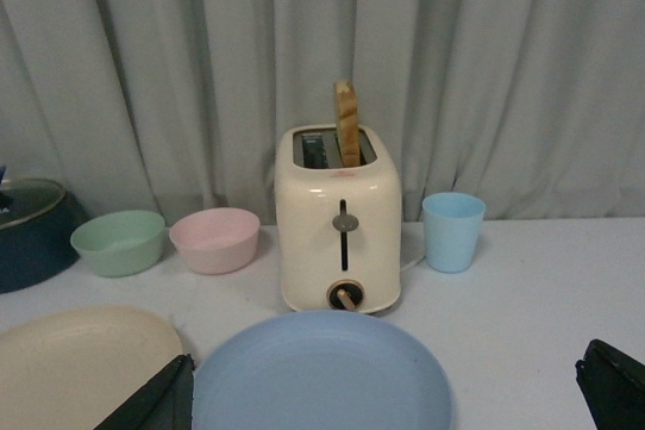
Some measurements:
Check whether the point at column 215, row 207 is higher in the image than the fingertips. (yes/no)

yes

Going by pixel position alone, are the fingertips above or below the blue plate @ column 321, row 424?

above

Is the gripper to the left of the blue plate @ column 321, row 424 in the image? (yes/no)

no

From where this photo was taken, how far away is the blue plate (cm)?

39.8 cm

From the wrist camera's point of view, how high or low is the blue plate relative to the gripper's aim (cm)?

down by 25.6 cm

